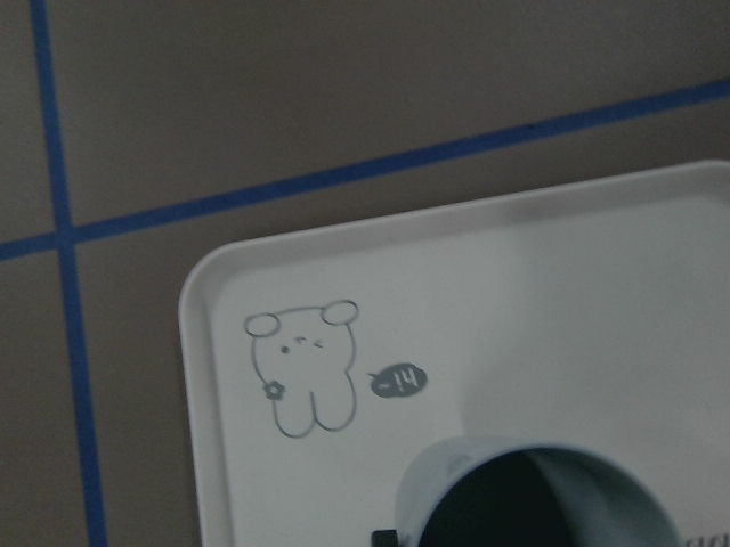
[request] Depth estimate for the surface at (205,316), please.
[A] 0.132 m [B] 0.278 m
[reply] B
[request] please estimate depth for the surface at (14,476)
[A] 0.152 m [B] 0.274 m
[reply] B
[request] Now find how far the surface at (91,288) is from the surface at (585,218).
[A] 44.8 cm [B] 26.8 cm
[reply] B
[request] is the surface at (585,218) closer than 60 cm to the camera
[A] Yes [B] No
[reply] A
